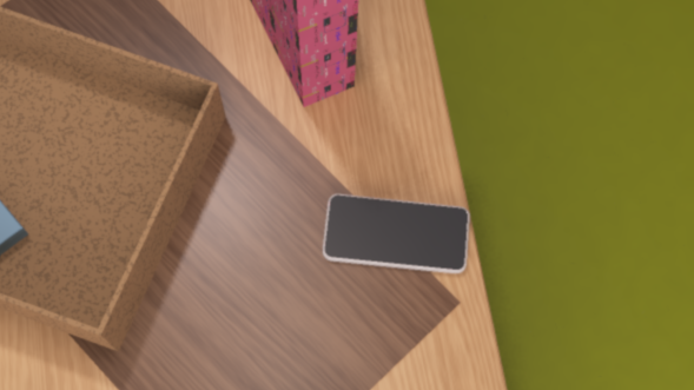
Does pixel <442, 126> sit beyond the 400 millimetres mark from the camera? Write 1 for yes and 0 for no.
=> 1
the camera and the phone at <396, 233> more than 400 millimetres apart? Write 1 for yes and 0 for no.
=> 1
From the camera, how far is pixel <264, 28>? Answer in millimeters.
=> 1041 millimetres
